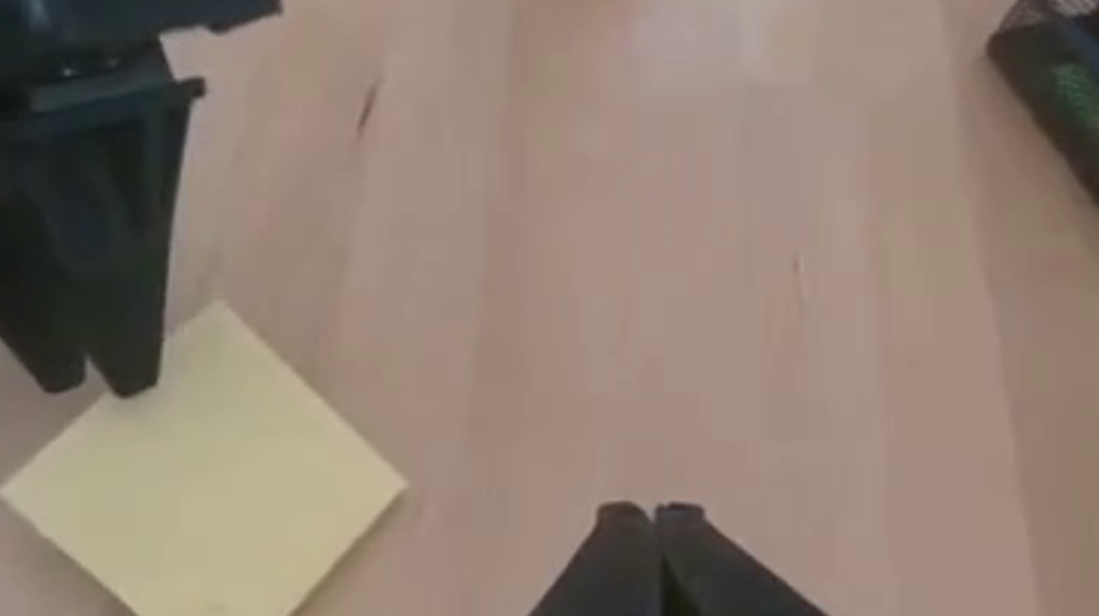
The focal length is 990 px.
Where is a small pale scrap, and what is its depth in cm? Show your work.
Position in the image: (209, 490)
Edge pixels: (106, 395), (316, 586)
Size in pixels = √((316 − 106)² + (586 − 395)²) = 284 px
Actual size ≈ 7.7 cm
Depth = focal length × actual size / size in pixels = 990 × 7.7 / 284 = 26.8 cm
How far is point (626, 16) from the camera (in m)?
0.410
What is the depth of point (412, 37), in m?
0.391
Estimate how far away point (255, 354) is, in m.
0.283
